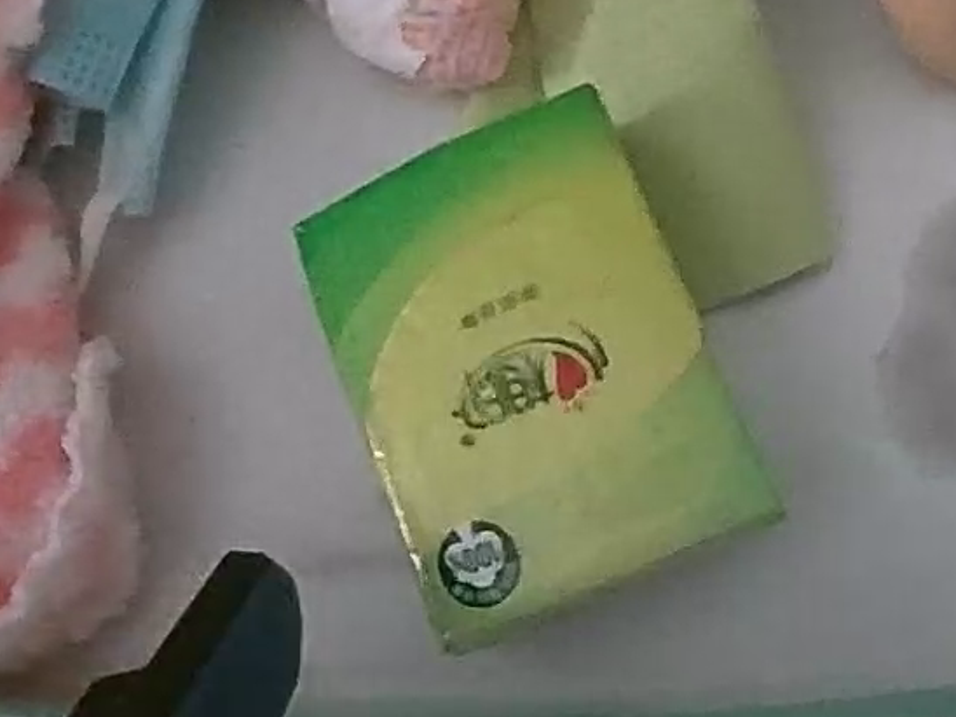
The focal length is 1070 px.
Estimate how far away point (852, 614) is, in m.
0.143
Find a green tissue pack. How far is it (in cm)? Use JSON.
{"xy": [499, 299], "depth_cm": 13.3}
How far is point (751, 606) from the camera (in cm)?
14.4
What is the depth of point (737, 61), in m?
0.148
